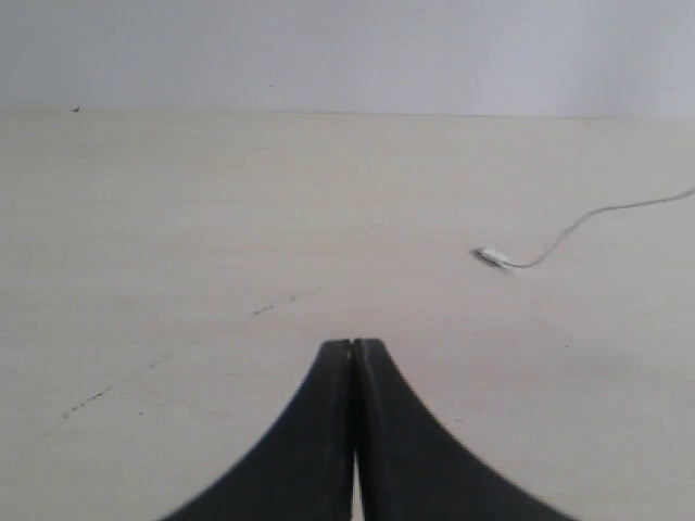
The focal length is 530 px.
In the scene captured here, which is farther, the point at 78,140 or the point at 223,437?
the point at 78,140

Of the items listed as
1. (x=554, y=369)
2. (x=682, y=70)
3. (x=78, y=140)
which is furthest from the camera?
(x=682, y=70)

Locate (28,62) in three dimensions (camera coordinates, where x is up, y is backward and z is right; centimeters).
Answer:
(19.8, -61.5, -36.1)

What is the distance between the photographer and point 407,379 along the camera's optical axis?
0.338 meters

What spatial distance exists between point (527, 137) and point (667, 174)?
15.3cm

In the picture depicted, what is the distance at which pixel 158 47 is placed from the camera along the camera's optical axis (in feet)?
2.018

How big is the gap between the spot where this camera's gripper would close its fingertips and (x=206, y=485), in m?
0.197

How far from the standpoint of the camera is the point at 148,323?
1.200 ft

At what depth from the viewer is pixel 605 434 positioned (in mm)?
312

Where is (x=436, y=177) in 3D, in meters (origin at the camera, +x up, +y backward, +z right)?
(0.061, -0.555, 0.094)

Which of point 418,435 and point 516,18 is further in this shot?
point 516,18

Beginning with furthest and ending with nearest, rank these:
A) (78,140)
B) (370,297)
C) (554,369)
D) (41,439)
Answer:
1. (78,140)
2. (370,297)
3. (554,369)
4. (41,439)

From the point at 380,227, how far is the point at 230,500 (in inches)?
16.44

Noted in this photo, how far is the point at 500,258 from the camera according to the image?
44.5 centimetres

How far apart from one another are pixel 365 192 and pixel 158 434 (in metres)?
0.299

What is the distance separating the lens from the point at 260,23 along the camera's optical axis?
60.8 cm

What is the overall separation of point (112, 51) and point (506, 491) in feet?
2.181

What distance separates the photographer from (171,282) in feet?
1.316

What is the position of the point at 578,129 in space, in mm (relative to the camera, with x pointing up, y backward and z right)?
(133, -673, 291)

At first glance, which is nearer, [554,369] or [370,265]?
[554,369]

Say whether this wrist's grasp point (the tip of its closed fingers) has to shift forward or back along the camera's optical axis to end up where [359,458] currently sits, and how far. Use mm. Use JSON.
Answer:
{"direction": "back", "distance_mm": 20}

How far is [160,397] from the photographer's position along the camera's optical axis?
0.317m

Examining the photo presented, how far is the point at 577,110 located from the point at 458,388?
1.665 feet

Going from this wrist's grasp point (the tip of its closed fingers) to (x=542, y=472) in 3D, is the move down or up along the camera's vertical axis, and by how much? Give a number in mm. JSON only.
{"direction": "down", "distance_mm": 95}

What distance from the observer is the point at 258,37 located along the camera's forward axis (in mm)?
618

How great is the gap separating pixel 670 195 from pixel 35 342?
575 millimetres

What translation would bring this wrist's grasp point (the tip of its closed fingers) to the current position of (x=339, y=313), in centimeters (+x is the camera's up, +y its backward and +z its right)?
(-2.3, -26.3, -0.6)
